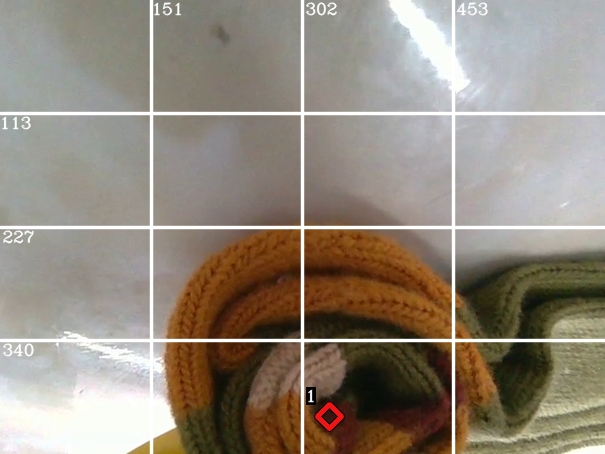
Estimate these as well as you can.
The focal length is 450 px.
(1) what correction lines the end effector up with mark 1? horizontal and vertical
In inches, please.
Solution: Right 0.2 in, up 1.0 in
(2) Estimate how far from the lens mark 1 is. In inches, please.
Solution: Approximately 2.6 in
